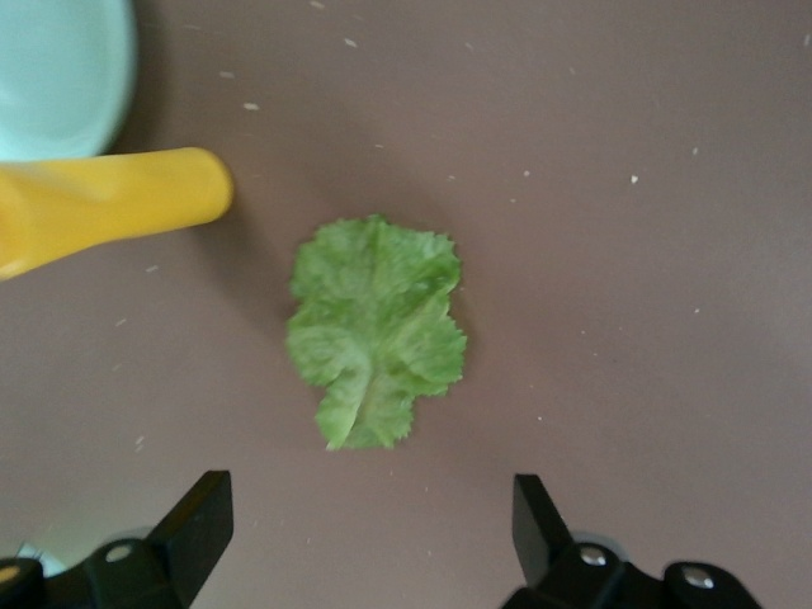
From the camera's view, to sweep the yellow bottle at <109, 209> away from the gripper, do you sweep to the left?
yes
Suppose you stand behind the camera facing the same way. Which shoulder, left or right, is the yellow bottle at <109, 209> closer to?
left
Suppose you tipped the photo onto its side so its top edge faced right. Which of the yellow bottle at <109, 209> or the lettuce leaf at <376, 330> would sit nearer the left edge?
the lettuce leaf
